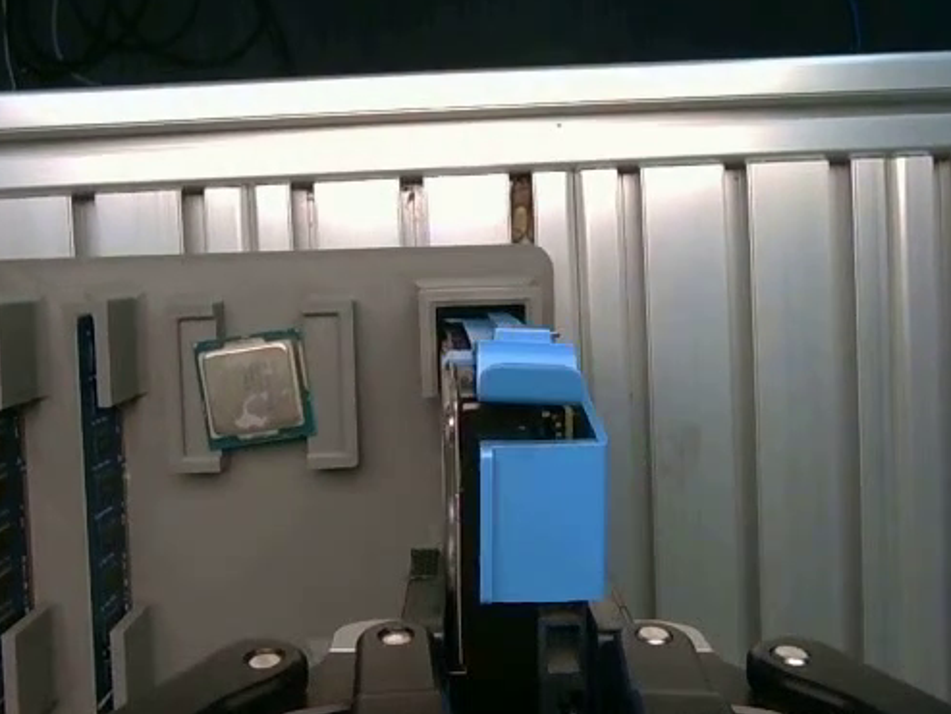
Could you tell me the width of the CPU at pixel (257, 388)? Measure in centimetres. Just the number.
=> 3.6
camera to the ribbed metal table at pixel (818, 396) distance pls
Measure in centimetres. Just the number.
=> 28.6
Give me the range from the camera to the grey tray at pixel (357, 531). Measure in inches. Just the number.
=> 10.7
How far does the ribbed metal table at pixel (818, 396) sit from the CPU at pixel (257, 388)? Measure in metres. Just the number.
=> 0.205
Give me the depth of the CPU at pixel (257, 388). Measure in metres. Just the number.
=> 0.258
